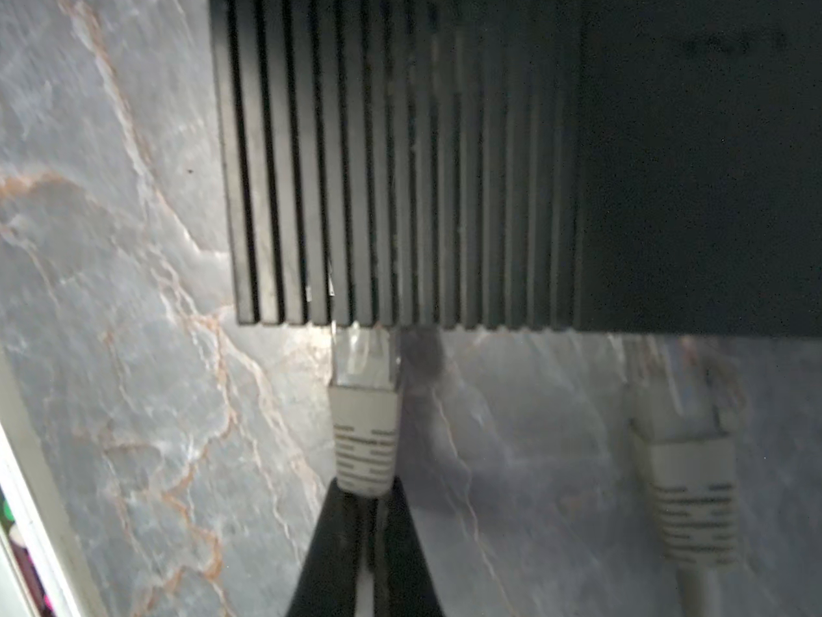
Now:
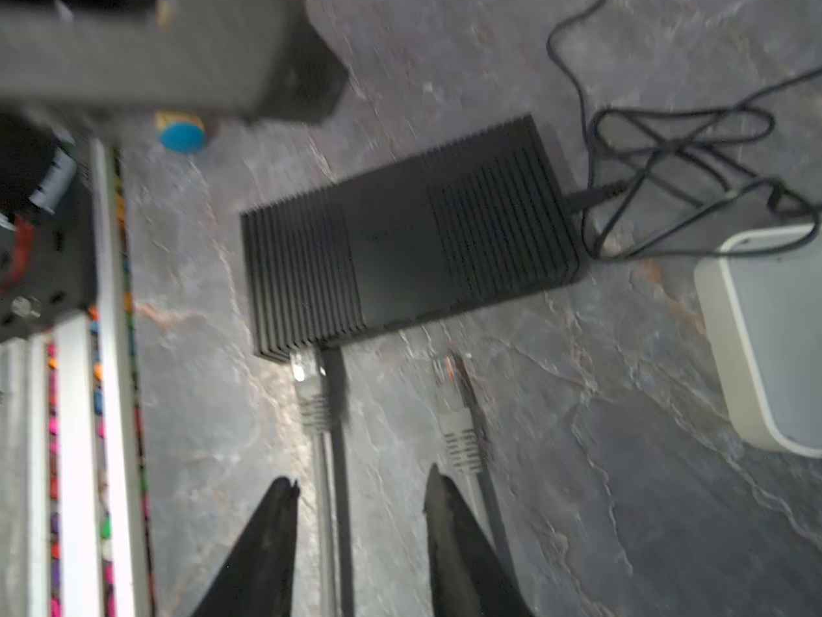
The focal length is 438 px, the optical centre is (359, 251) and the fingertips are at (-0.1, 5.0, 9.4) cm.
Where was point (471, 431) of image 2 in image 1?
[727, 488]
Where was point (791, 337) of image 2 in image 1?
out of view
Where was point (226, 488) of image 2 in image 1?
[184, 494]
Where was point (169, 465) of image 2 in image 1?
[77, 447]
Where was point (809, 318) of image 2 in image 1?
out of view
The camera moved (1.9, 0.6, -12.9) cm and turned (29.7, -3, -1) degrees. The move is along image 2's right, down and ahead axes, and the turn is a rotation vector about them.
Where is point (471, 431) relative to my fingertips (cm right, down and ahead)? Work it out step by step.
In image 1: (727, 488)
Lens distortion: small
With the camera's turn undone = (727, 488) rotated by (-29.7, 3, 1) degrees = (1046, 1017)
Shift in y = 1017 − 431 = 586 px
Pixels from centre = 1017 − 251 = 766 px
Depth = (focal length × move down − pixels from centre × move ahead) / shift = (438 × 0.6 − 766 × (-12.9)) / 586 = (262.8 − (-9881.4)) / 586 = 10144.2 / 586 = 17.3 cm
Right of the camera ≈ 4.4 cm
Down from the camera ≈ 6.6 cm
From the fingertips = (right, down, depth) − fingertips = (4.4, 6.6, 17.3) − (-0.1, 5.0, 9.4) = (4.5, 1.6, 7.9) cm
Between the fingers? no
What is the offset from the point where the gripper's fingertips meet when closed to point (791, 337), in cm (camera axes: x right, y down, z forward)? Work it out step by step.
In image 1: out of view, so can't triangulate
Depth by eye ≈ 14.4 cm
Right of the camera = (x − centre x) × depth / focal length = (791 − 359) × 14.4 / 438 = 14.2 cm
Down from the camera = (y − centre y) × depth / focal length = (337 − 251) × 14.4 / 438 = 2.8 cm
From the fingertips = (right, down, depth) − fingertips = (14.2, 2.8, 14.4) − (-0.1, 5.0, 9.4) = (14.3, -2.2, 5.0) cm
Between the fingers? no
